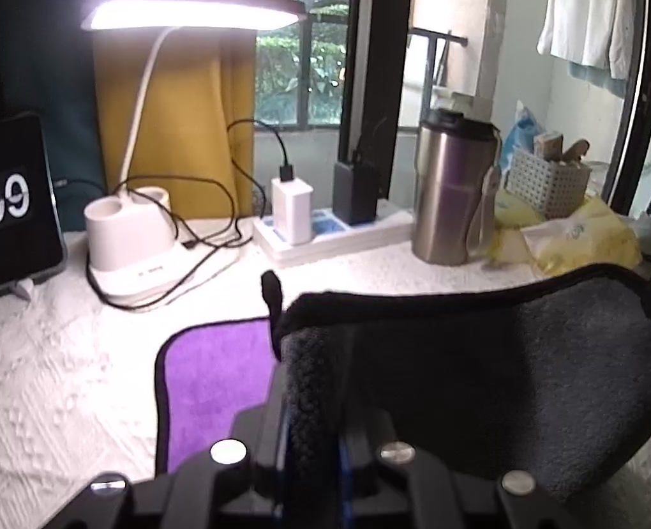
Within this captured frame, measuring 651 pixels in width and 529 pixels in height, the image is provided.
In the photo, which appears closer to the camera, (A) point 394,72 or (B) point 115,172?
(B) point 115,172

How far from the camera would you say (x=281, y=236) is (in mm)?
400

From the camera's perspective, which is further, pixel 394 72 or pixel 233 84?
pixel 394 72

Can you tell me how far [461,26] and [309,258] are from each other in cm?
229.0

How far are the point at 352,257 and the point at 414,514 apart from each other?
14.68 inches

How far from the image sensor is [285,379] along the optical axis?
10.1cm

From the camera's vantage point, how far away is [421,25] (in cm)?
229.6

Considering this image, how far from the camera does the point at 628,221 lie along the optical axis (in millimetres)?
410

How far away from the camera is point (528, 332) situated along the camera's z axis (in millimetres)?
158

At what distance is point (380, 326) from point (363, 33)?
512 mm

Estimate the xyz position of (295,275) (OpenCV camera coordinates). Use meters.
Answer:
(-0.030, 0.010, 0.390)

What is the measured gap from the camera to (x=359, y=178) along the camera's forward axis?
1.348 ft

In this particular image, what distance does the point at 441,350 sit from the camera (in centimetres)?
14.2

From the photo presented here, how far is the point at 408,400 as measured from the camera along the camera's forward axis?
127mm

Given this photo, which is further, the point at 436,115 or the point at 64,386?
the point at 436,115

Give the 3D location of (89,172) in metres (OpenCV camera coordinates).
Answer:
(-0.264, -0.107, 0.376)

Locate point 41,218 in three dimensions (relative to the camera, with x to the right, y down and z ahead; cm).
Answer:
(-29.2, -5.1, 32.5)

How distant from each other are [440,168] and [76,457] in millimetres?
396

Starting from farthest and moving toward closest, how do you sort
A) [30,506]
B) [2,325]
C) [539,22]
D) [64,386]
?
1. [539,22]
2. [2,325]
3. [64,386]
4. [30,506]

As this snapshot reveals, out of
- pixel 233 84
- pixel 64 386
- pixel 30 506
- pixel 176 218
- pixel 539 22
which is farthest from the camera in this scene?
pixel 539 22

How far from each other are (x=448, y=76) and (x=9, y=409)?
8.418ft

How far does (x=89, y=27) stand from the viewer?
0.527 ft

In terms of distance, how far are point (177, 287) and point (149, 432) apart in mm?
147
